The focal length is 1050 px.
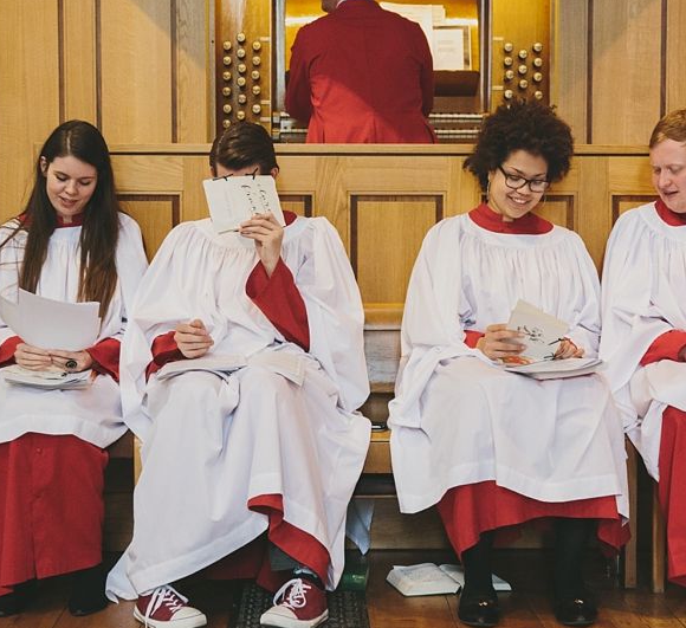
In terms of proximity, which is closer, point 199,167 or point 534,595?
point 534,595

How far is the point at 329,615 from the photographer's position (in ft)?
9.85

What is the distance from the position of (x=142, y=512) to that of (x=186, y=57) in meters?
2.76

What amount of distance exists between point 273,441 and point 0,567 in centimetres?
89

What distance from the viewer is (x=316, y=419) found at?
3283mm

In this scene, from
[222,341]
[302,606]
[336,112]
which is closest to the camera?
[302,606]

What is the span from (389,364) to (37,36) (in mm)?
2319

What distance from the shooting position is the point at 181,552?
9.66 ft

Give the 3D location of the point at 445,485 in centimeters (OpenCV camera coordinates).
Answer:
(30, 50, 308)

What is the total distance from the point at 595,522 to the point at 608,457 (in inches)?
7.9

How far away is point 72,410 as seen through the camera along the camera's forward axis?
3164 mm

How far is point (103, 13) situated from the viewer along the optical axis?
4.90 m

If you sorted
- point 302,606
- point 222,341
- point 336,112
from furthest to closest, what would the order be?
1. point 336,112
2. point 222,341
3. point 302,606

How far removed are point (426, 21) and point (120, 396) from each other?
3498 mm

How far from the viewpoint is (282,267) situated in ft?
11.3

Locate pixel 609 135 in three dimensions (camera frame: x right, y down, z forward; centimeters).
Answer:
(130, -87, 512)

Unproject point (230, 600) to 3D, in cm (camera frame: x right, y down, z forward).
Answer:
(-34, 85, 315)

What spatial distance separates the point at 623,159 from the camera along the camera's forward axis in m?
4.07

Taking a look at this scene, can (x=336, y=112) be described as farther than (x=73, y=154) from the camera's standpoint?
Yes

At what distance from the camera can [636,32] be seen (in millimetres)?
5033

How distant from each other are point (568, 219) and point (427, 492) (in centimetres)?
142

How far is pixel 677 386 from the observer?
10.4 feet

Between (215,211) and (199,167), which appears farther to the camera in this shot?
(199,167)
